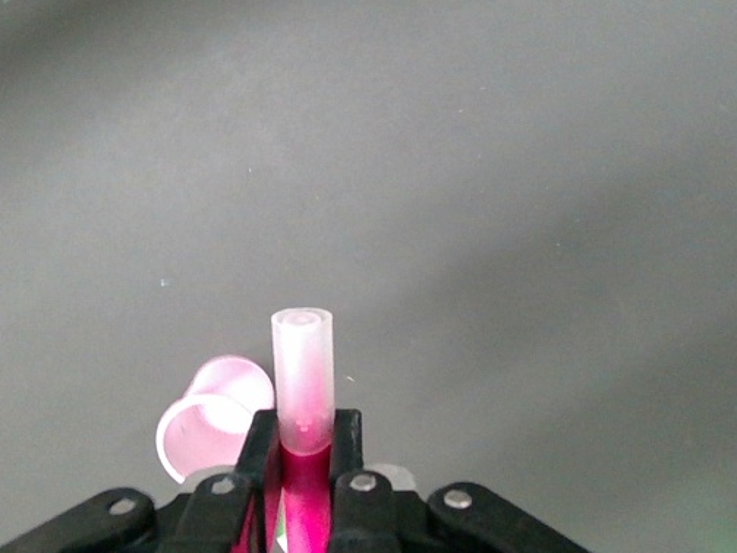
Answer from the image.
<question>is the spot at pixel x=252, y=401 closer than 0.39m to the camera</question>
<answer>no</answer>
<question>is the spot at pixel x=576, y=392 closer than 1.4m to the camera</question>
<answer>yes</answer>
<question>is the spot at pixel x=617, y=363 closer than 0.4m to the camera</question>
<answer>no</answer>
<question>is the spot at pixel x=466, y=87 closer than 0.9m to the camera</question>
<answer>yes</answer>
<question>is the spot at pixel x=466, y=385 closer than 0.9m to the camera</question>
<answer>yes</answer>
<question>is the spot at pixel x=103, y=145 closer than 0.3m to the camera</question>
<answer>no</answer>
